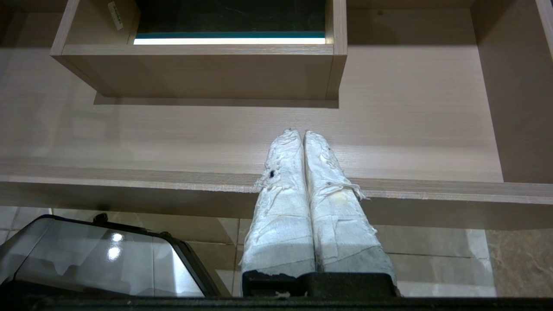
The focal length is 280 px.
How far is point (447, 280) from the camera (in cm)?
59.5
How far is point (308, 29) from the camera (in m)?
0.575
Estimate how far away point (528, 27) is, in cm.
38.3
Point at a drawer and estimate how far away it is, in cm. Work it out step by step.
Pixel: (254, 71)
Opposite edges: (52, 49), (346, 49)
Apparent size = 346 - 52 = 294 px
Actual size ≈ 41.2 cm
Distance = focal length × actual size / apparent size = 280 × 41.2 / 294 = 39.2 cm
